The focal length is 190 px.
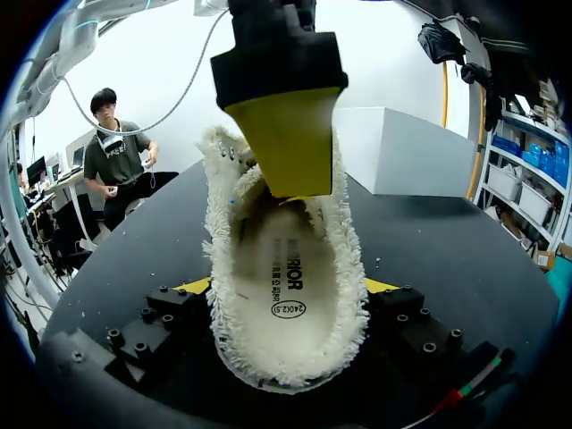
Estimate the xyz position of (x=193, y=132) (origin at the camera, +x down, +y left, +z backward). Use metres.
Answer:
(-0.685, 0.806, -1.367)

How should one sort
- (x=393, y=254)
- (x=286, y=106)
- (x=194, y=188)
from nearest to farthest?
(x=286, y=106) < (x=393, y=254) < (x=194, y=188)

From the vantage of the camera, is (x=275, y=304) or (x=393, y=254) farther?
(x=393, y=254)

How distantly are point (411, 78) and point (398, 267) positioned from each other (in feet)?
6.046

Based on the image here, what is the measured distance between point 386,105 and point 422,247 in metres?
1.575

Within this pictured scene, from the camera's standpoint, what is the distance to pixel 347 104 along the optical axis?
1258 millimetres

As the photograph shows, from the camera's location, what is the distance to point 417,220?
21.0 cm

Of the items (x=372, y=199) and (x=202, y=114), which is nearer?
(x=372, y=199)

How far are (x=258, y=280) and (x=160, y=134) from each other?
1.864 metres

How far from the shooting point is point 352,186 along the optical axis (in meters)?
0.312

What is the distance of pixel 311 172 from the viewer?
7.8cm

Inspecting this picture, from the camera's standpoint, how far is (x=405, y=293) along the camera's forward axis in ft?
0.225

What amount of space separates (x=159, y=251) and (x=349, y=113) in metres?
0.391

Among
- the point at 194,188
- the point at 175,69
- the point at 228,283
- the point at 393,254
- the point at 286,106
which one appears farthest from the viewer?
the point at 175,69

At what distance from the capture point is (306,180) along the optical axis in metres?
0.082

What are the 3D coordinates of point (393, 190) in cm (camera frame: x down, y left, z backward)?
(-3.7, -18.0, -28.2)

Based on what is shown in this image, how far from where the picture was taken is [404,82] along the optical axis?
1.099 metres

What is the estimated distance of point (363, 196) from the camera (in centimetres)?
27.4

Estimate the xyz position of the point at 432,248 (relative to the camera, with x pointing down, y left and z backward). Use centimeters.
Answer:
(3.8, -15.7, -15.7)

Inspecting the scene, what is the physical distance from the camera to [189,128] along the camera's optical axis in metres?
1.345

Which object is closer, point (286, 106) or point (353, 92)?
point (286, 106)

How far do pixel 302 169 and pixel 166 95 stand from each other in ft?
5.965

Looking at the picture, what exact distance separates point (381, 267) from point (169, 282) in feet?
0.566
